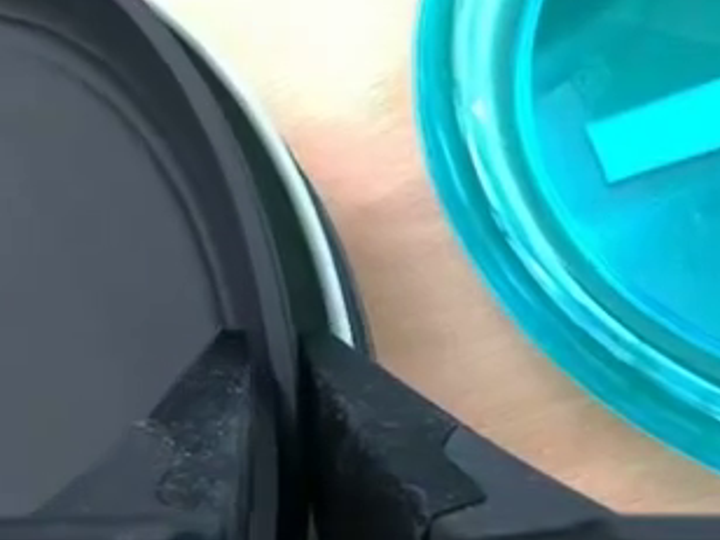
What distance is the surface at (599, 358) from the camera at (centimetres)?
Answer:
about 13.8 centimetres
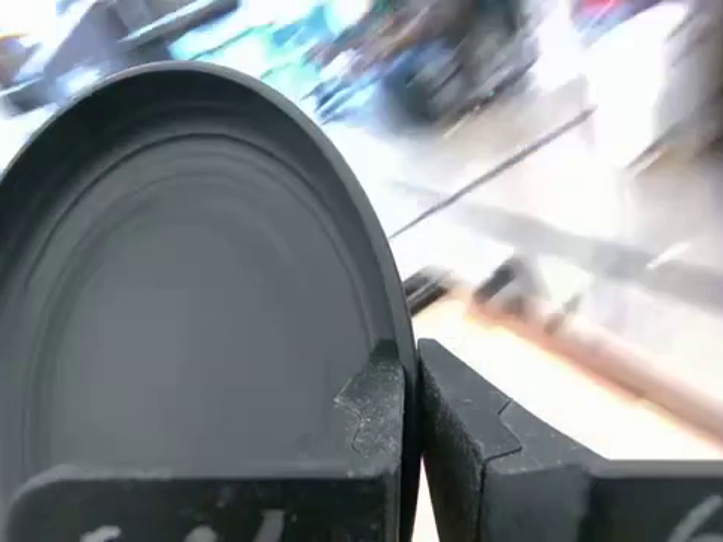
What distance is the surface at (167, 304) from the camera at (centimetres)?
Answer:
about 16.3 centimetres
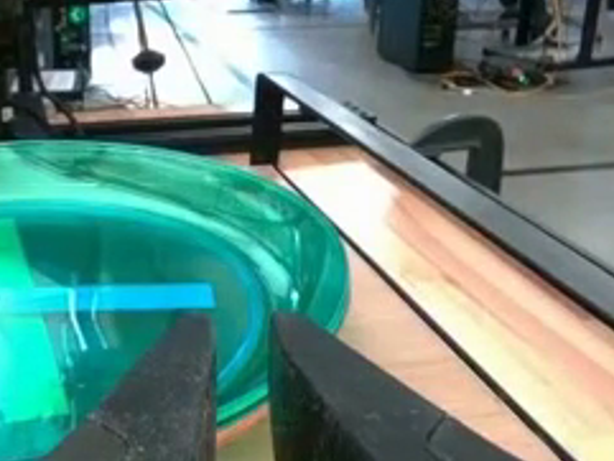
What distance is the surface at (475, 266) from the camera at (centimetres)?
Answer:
about 58.6 centimetres
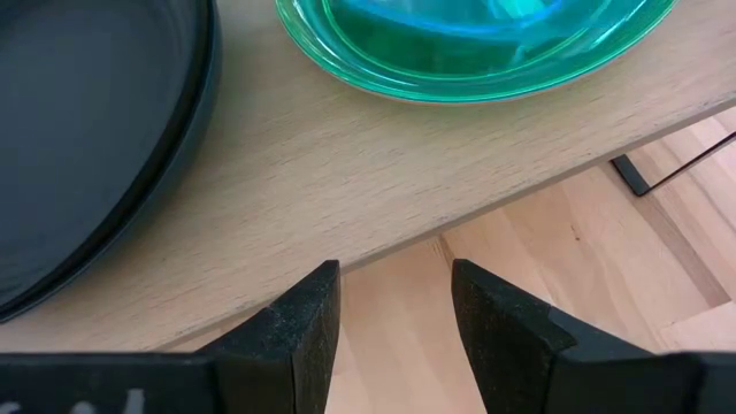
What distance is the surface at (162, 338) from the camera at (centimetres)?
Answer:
about 13.3 centimetres
